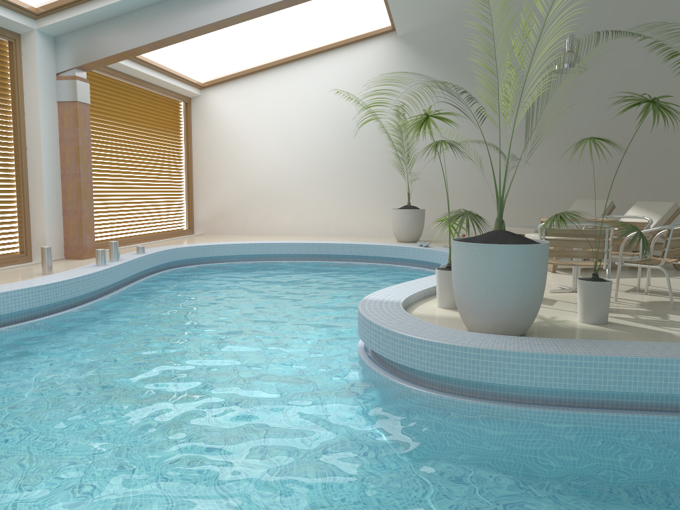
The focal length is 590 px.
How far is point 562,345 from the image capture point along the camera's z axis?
3475mm

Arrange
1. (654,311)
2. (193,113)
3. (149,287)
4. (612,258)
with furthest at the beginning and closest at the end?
(193,113)
(612,258)
(149,287)
(654,311)

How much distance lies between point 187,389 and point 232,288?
3.86 m

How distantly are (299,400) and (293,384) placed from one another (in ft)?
0.97

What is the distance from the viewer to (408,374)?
3887 mm

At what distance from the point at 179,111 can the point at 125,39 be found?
5.16 metres

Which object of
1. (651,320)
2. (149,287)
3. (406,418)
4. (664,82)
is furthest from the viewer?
(664,82)

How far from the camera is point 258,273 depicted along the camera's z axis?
883 cm

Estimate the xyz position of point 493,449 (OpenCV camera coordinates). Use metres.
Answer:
(0.74, 0.94, 2.84)

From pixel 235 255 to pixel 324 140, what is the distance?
3.68 m

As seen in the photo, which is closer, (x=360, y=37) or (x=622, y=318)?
(x=622, y=318)

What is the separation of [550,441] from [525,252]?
1.28 meters

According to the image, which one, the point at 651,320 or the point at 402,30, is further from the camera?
the point at 402,30

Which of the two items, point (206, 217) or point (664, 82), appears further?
point (206, 217)

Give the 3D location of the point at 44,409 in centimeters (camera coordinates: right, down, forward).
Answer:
(-167, 88, 334)

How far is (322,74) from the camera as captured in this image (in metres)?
12.4

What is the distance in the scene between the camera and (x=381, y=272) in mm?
9036

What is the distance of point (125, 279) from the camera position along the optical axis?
306 inches

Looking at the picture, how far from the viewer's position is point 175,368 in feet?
13.5

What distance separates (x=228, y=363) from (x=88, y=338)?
148cm

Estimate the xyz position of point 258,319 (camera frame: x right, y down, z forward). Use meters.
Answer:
(-0.79, 0.63, 5.69)

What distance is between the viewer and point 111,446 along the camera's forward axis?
286 centimetres

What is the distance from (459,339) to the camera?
11.8ft
